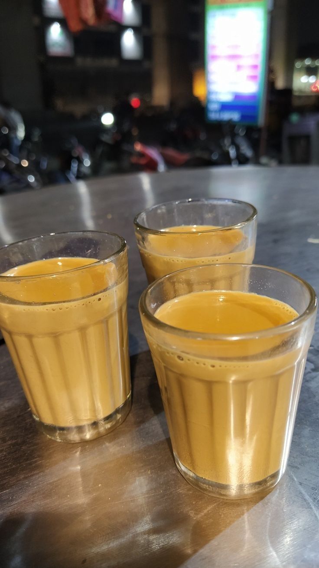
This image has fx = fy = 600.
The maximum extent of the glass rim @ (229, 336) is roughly 6.1 cm.
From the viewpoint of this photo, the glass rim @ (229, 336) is 20.6 cm away.
